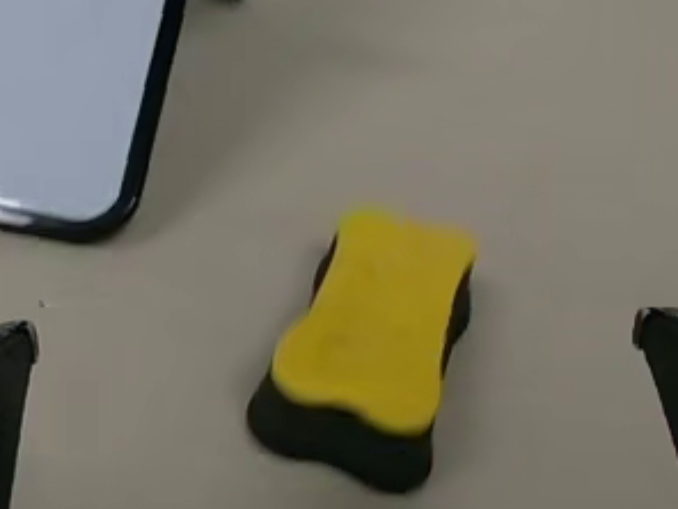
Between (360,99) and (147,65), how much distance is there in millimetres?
101

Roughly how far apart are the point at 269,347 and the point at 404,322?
0.03 meters

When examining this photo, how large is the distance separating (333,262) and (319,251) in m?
0.03

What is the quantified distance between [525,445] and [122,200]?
0.11m

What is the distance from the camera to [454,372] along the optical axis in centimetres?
22.1

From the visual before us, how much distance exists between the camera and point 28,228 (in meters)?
0.22

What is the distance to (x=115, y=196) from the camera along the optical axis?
0.23m

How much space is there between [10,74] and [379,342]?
0.384 feet

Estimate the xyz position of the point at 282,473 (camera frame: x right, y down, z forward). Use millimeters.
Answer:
(-12, 45, 187)

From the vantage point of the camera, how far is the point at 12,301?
20.6cm

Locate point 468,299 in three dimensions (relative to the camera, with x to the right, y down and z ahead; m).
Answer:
(0.032, 0.011, 0.228)

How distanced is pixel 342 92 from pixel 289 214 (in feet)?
0.26

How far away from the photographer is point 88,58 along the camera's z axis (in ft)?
0.76

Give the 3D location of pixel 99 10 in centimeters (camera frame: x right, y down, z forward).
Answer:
(-6.3, -6.4, 23.2)

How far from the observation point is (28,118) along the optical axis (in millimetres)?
225

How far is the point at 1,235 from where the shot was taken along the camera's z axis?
22.2 cm

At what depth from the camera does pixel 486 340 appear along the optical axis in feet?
0.76

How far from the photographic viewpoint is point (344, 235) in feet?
0.73
